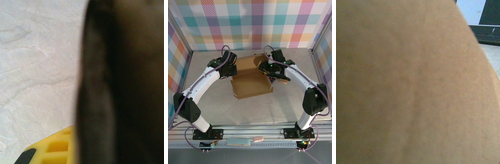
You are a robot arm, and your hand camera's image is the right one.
What's the distance between the gripper's fingertips and the black-and-grey checkered board @ [493, 13] in metres? Roughly is fine.
Answer: 0.18 m.
